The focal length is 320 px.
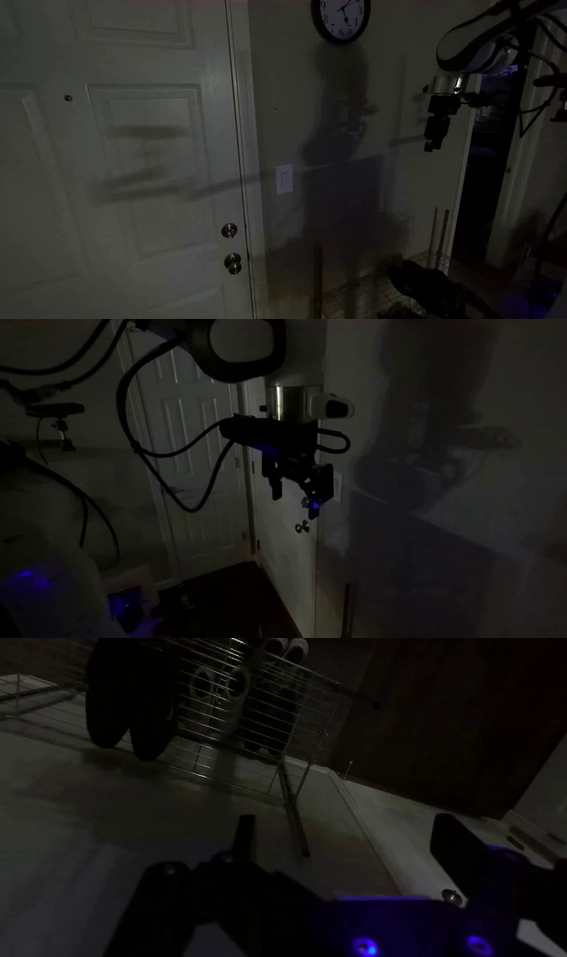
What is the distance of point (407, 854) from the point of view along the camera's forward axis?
1149 mm

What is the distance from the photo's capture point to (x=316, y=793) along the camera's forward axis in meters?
1.378

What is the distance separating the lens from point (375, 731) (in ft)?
5.635

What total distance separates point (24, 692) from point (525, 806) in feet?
8.600

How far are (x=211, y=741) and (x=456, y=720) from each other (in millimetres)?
1299

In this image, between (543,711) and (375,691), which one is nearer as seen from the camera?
(375,691)

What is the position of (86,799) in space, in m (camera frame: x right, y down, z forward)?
(-0.476, 0.003, 0.779)

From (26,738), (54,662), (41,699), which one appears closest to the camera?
(26,738)

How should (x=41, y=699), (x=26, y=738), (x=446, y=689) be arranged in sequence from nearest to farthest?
(x=26, y=738) < (x=41, y=699) < (x=446, y=689)

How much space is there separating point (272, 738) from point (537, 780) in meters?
1.714

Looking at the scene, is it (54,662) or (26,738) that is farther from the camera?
(54,662)

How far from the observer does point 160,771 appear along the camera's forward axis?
1.052m

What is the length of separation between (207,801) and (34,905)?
1.735 feet

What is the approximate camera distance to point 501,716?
1.769 m

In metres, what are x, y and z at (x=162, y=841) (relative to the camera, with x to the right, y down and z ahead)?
(-0.279, 0.096, 0.734)

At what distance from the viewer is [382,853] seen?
105.3 centimetres

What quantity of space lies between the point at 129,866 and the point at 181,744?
2.666ft

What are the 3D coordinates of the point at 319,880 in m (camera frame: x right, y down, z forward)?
(0.084, 0.202, 0.794)

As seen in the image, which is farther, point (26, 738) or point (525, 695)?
point (525, 695)

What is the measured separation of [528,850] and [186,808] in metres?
1.884

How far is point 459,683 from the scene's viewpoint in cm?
166.3

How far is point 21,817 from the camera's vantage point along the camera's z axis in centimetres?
65.4

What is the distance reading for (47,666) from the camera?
4.608 feet
